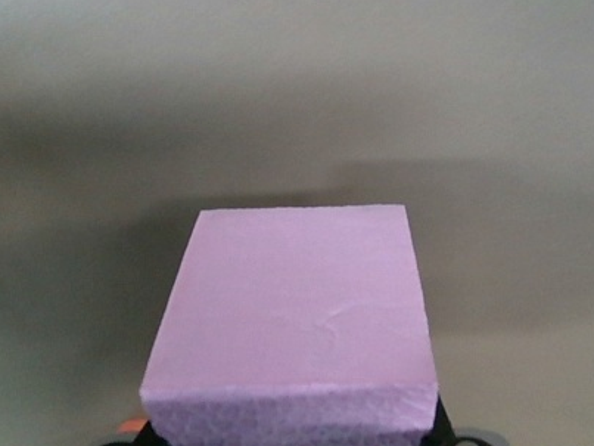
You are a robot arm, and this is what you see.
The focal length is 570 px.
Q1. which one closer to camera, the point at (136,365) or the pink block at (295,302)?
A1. The closer one is the pink block at (295,302).

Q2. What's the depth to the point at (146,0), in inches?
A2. 7.8 in.

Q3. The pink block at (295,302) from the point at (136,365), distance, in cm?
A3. They're about 15.4 cm apart.

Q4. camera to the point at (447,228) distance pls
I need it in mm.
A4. Estimated at 220 mm.

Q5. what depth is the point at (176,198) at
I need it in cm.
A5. That's 22.7 cm.

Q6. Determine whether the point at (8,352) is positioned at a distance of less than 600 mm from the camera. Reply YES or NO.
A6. YES

